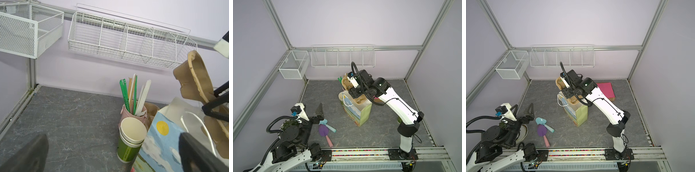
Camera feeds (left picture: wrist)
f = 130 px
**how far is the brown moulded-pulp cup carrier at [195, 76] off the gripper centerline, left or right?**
Close to 7in right.

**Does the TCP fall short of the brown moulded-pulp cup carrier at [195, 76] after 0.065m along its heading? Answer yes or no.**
Yes.

